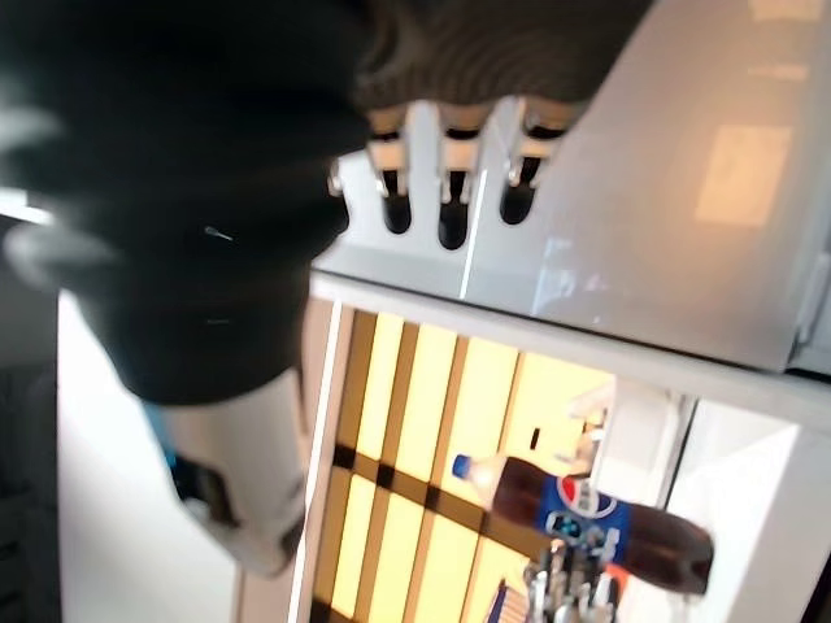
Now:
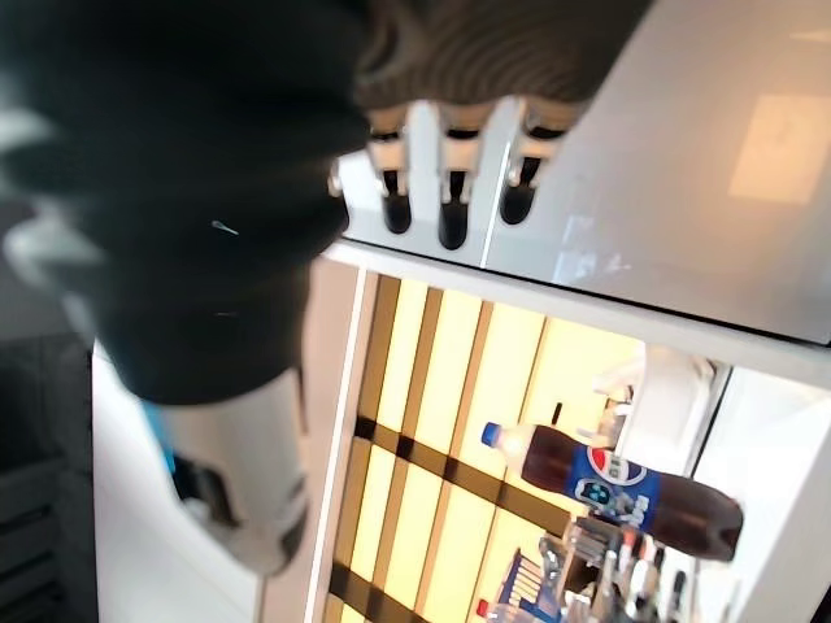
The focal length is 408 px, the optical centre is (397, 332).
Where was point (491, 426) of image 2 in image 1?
[461, 458]
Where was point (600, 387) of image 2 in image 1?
[576, 411]
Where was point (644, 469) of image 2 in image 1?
[614, 500]
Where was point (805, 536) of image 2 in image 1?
[773, 570]
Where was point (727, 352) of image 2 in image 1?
[682, 385]
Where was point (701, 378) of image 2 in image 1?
[671, 403]
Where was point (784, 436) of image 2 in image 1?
[749, 466]
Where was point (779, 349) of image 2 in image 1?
[733, 381]
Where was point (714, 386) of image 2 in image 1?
[683, 412]
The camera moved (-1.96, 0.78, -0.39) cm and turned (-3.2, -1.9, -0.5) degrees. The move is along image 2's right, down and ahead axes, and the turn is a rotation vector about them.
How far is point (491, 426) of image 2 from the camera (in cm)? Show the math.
In image 1: (461, 458)
Lens distortion: small
With the camera's turn undone = (461, 458) rotated by (3.2, 1.9, 0.5) degrees = (473, 435)
Shift in x = 473 − 491 = -18 px
Pixels from centre = 473 − 397 = 76 px
Depth = (focal length × move right − pixels from centre × move ahead) / shift = (408 × (-1.96) − 76 × (-0.39)) / (-18) = (-799.68 − (-29.64)) / (-18) = -770.04 / (-18) = 42.8 cm
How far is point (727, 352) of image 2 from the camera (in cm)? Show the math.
In image 1: (682, 385)
Lens distortion: small
With the camera's turn undone = (682, 385) rotated by (3.2, 1.9, 0.5) degrees = (700, 366)
Shift in x = 700 − 727 = -27 px
Pixels from centre = 700 − 397 = 303 px
Depth = (focal length × move right − pixels from centre × move ahead) / shift = (408 × (-1.96) − 303 × (-0.39)) / (-27) = (-799.68 − (-118.17)) / (-27) = -681.51 / (-27) = 25.2 cm
